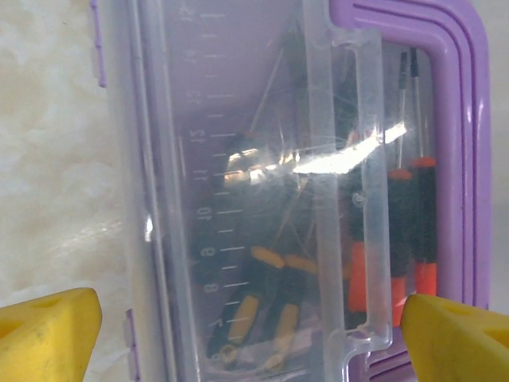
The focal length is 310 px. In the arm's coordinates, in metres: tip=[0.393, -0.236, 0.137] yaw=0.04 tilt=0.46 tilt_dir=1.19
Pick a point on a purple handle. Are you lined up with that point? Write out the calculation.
Purple handle: at (446, 29)
Spot straight below the gripper: (215, 237)
Gap right in the picture ~ 0.058 m
Gap up in the picture ~ 0.085 m
Picture right, in the arm's axes = (cos(yaw), sin(yaw)) = (cos(0.04), sin(0.04)) = (0.999, 0.040)
Picture up, in the arm's axes = (-sin(yaw), cos(yaw)) = (-0.040, 0.999)
Move = gap right * picture right + gap up * picture up = 0.058 * (0.999, 0.040) + 0.085 * (-0.040, 0.999) = (0.055, 0.087) m
New position = tip + move = (0.393, -0.236) + (0.055, 0.087) = (0.448, -0.149) m
Length of the move = sqrt(0.055**2 + 0.087**2) = 0.103 m
Lined up (within 0.02 m)? 0.103 >= 0.02, so no
